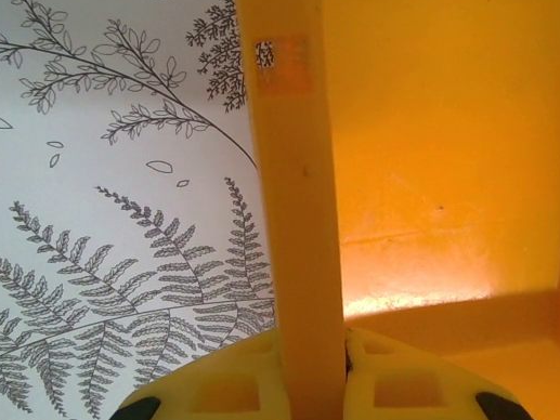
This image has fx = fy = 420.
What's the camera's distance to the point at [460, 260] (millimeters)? The camera is 153 mm from the point at [460, 260].
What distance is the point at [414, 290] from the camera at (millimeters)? Around 157 mm.
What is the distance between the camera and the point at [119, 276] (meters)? 0.158 m from the camera.
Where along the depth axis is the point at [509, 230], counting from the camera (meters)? Around 0.150 m.
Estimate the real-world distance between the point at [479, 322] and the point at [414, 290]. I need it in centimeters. Approximately 3.2 cm.
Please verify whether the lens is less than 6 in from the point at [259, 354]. Yes
